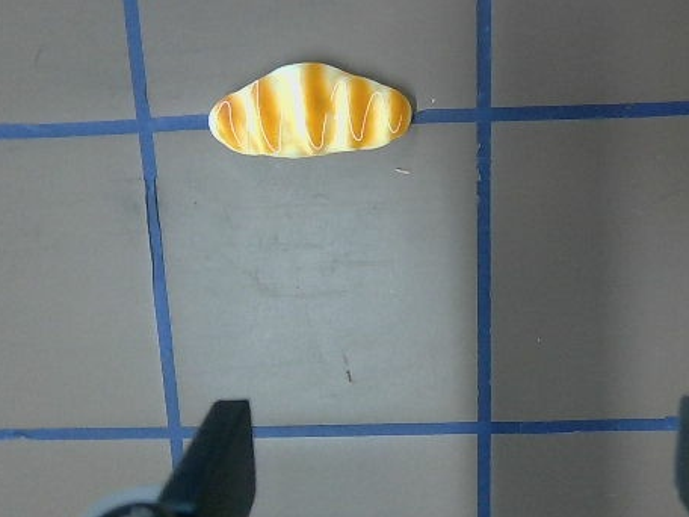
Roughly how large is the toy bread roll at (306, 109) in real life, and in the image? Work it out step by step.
True span ≈ 13.3 cm
Edges: (209, 119), (406, 99)
Span in the image = √((406 - 209)² + (119 - 99)²) = 198 px
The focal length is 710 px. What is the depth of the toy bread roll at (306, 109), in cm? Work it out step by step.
Depth = focal length × true span / span in the image = 710 × 13.3 / 198 = 47.7 cm
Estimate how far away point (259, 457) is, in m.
0.560
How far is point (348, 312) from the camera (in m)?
0.532
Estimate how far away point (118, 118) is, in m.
0.502
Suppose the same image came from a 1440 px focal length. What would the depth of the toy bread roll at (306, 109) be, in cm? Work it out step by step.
Depth = focal length × true span / span in the image = 1440 × 13.3 / 198 = 96.7 cm
